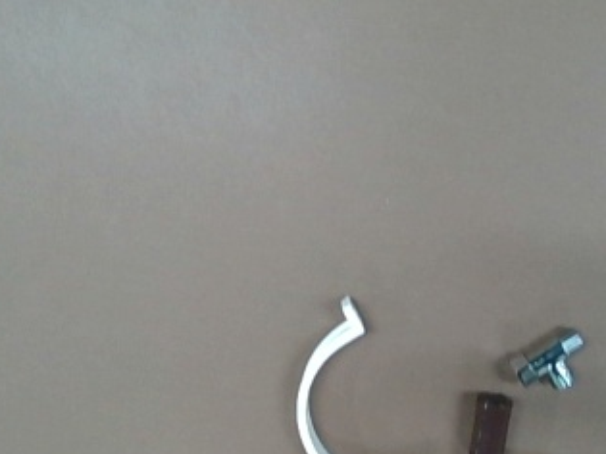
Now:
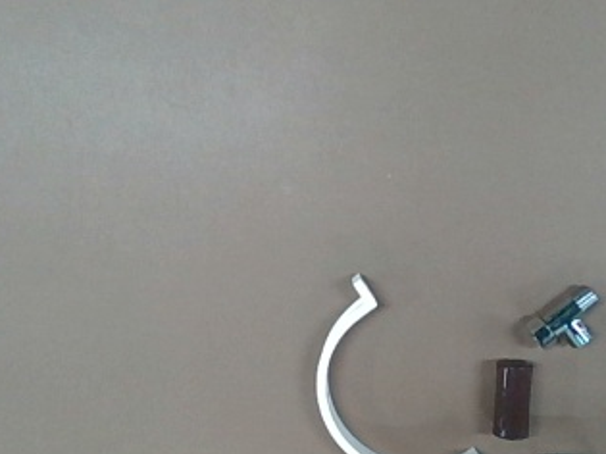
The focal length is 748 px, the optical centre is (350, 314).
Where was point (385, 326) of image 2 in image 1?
[370, 350]
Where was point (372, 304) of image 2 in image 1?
[359, 329]
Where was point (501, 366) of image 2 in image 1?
[481, 400]
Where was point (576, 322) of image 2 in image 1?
[559, 363]
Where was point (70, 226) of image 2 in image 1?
[57, 223]
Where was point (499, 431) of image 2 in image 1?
out of view
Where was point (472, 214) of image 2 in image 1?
[467, 248]
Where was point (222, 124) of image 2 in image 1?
[221, 133]
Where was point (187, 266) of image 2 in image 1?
[175, 274]
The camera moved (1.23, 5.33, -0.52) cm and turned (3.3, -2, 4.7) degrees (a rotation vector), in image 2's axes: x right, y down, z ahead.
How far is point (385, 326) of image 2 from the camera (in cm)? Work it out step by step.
Same point in image 1: (370, 350)
Lens distortion: small
With the camera's turn undone = (370, 350) rotated by (-3.3, 2, -4.7) degrees = (401, 391)
Shift in y = 391 - 326 = 65 px
Pixels from centre = 391 - 314 = 77 px
Depth = (focal length * move down - pixels from centre * move ahead) / shift = (748 * 5.33 - 77 * (-0.52)) / 65 = (3986.84 - (-40.04)) / 65 = 4026.88 / 65 = 62.0 cm
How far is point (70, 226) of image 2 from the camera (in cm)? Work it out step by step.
Same point in image 1: (57, 223)
Lens distortion: small
With the camera's turn undone = (57, 223) rotated by (-3.3, 2, -4.7) degrees = (83, 290)
Shift in y = 290 - 226 = 64 px
Pixels from centre = 290 - 314 = -24 px
Depth = (focal length * move down - pixels from centre * move ahead) / shift = (748 * 5.33 - (-24) * (-0.52)) / 64 = (3986.84 - 12.48) / 64 = 3974.36 / 64 = 62.1 cm
